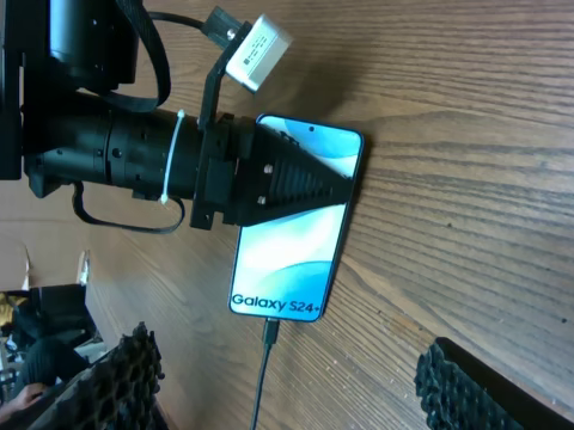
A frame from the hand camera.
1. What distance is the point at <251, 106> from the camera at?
Maybe 395 mm.
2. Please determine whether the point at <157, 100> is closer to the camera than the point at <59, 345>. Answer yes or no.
yes
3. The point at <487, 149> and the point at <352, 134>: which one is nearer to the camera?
The point at <487, 149> is in front.
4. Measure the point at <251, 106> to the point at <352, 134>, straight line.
approx 156 mm
